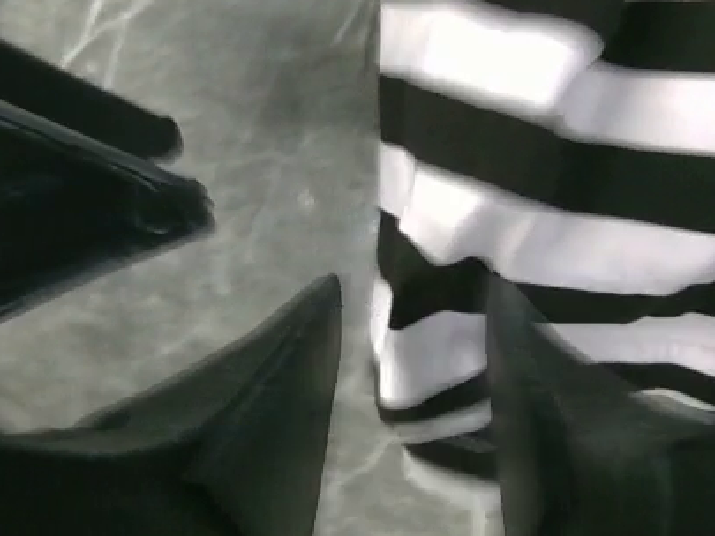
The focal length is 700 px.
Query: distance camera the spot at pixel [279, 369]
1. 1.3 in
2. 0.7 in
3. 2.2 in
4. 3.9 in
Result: 4
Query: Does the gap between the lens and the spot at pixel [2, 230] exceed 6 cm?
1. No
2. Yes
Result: 2
